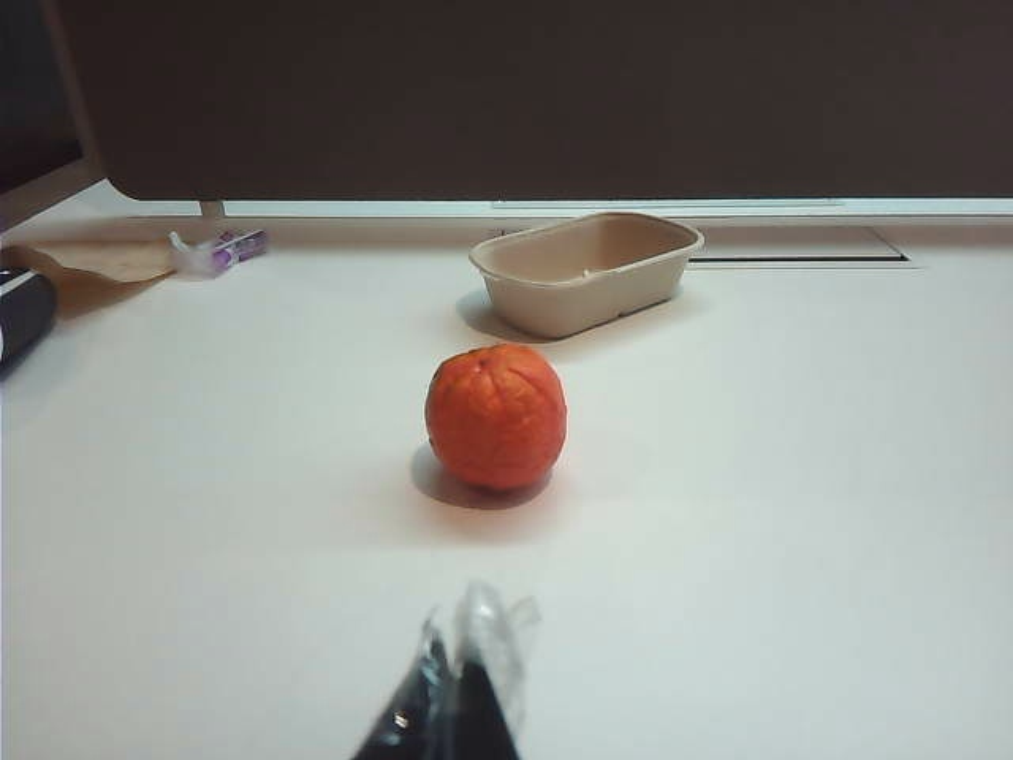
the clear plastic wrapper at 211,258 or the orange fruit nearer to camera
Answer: the orange fruit
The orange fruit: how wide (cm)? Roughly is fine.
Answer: approx. 7 cm
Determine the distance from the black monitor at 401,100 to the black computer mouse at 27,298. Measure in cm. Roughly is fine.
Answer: approx. 37 cm
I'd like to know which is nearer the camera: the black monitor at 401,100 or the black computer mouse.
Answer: the black computer mouse
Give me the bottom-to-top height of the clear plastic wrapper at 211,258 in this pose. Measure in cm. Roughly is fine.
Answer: approx. 2 cm
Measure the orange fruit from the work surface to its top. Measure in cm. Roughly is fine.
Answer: approx. 8 cm
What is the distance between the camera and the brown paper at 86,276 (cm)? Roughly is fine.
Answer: approx. 57 cm
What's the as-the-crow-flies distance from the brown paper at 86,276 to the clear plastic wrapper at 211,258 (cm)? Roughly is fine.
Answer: approx. 10 cm
